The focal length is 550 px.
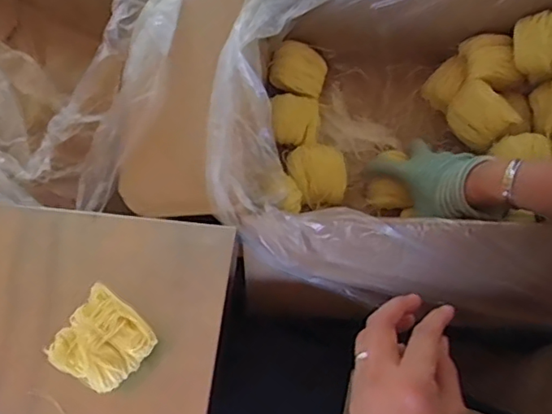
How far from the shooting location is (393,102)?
697mm

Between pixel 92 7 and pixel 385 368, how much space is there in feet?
2.082

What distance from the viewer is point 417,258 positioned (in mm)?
519

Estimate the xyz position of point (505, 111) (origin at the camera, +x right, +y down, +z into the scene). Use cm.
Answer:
(25.3, -10.5, 60.7)

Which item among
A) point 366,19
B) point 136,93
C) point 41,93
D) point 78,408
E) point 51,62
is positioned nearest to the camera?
point 78,408

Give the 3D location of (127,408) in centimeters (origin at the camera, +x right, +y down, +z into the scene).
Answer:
(-12.0, 16.3, 44.8)

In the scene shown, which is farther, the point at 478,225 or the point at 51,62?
the point at 51,62

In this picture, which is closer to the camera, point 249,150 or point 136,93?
point 249,150

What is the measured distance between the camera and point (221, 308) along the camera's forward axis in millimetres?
470

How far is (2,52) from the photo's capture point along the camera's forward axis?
29.58 inches

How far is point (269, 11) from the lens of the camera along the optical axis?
0.544 metres

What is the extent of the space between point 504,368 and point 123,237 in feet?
2.440

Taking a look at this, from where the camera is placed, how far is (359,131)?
689mm

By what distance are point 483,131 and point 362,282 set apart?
234 mm

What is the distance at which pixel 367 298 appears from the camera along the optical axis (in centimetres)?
53.7

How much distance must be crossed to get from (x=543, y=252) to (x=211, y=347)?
12.30 inches

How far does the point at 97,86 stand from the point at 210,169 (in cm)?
21.7

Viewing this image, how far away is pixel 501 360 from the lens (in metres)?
0.945

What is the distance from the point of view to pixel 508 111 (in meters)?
0.607

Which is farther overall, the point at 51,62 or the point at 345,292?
the point at 51,62

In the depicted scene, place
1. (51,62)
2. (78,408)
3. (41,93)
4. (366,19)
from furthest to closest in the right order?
(51,62) > (41,93) > (366,19) > (78,408)

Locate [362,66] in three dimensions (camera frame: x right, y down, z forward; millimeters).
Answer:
(108, -175, 695)

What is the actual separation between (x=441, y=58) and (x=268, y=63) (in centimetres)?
21.5
